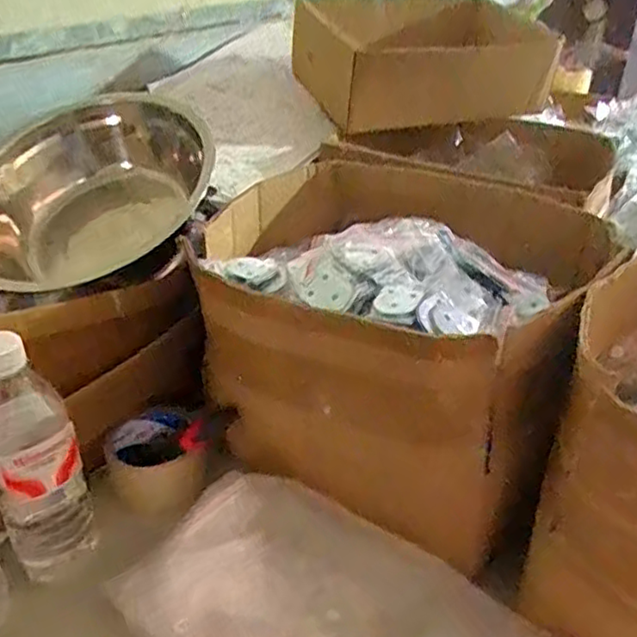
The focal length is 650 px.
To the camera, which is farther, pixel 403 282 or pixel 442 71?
pixel 442 71

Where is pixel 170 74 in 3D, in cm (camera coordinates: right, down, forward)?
(-20.8, -34.1, 90.9)

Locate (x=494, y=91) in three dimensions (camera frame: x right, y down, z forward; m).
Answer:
(0.222, -0.285, 0.822)

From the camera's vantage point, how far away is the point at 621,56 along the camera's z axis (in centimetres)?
245.5

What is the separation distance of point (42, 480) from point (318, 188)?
1.333 feet

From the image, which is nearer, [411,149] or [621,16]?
[411,149]

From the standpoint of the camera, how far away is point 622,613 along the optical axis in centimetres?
40.4

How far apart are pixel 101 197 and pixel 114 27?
0.27 metres

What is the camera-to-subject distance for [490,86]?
2.682 ft

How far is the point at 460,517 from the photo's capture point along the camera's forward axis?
49.6cm

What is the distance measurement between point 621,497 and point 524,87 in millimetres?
612

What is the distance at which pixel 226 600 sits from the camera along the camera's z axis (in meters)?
0.48

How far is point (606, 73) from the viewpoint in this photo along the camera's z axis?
8.119 ft

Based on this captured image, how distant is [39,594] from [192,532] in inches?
5.63

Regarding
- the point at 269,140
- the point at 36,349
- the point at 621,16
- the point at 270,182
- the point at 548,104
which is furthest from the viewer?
the point at 621,16

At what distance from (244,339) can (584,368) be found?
0.25 metres

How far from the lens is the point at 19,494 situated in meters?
0.48

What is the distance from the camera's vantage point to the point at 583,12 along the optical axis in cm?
221.3

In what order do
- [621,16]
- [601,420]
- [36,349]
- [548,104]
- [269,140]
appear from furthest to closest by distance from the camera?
[621,16] → [548,104] → [269,140] → [36,349] → [601,420]

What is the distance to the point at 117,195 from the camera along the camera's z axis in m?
0.72

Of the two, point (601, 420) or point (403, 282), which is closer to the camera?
point (601, 420)

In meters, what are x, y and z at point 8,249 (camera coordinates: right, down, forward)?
(-0.299, -0.067, 0.624)

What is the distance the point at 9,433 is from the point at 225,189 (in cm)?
35.5
